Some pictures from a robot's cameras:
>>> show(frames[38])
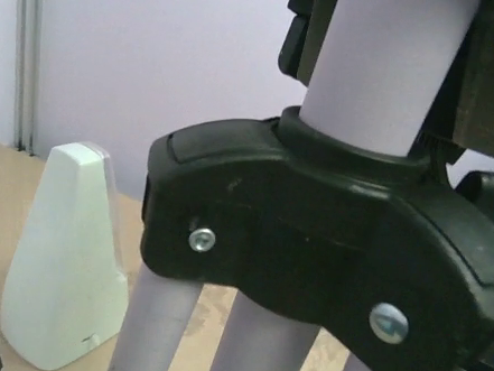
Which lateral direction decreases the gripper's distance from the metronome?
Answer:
left
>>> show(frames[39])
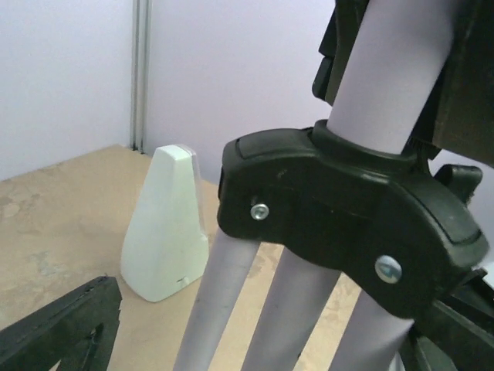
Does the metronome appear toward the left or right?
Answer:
left
